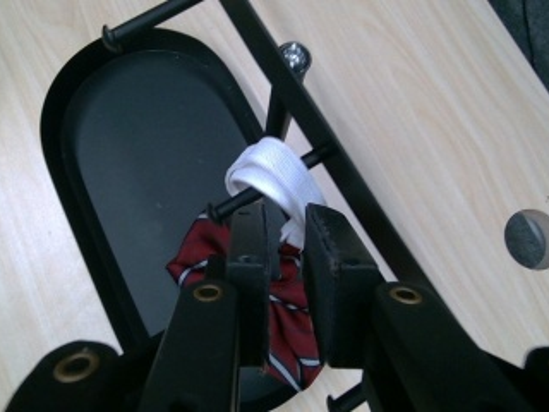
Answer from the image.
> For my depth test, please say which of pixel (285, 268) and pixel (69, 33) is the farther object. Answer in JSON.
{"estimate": "pixel (69, 33)"}
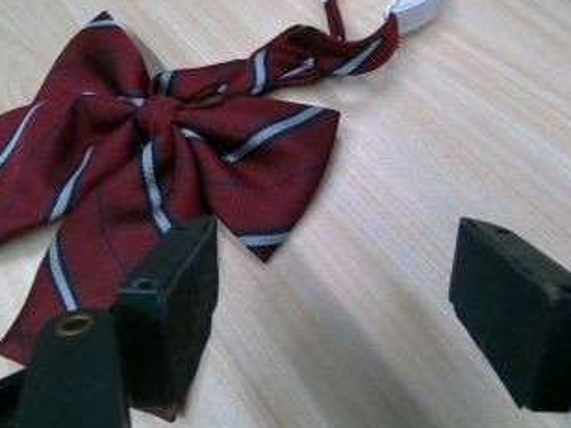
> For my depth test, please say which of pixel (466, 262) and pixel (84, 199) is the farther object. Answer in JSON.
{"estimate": "pixel (84, 199)"}
